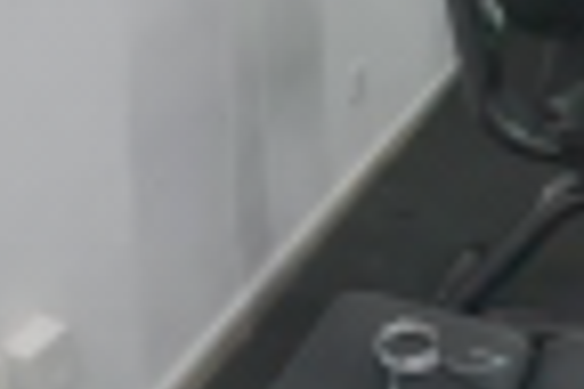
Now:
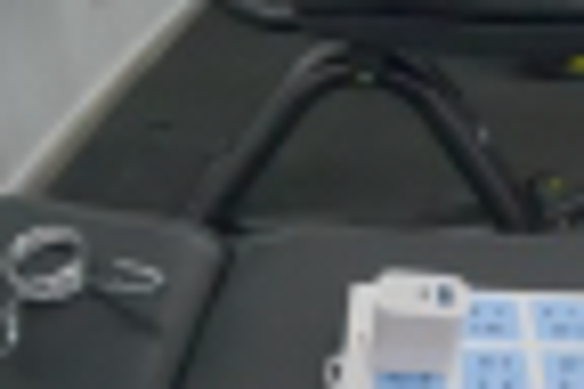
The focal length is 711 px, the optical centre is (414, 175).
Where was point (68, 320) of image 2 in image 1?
[426, 387]
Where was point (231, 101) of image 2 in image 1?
[468, 197]
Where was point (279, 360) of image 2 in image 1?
out of view
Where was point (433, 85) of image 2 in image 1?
out of view
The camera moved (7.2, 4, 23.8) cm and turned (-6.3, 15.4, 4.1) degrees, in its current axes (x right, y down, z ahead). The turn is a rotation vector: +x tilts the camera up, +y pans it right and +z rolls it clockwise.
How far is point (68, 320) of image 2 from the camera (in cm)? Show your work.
Same point in image 1: (426, 387)
Lens distortion: too large to triangulate
Depth ≈ 41.2 cm
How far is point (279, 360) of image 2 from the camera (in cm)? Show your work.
Same point in image 1: out of view, so can't triangulate
Depth ≈ 40.2 cm
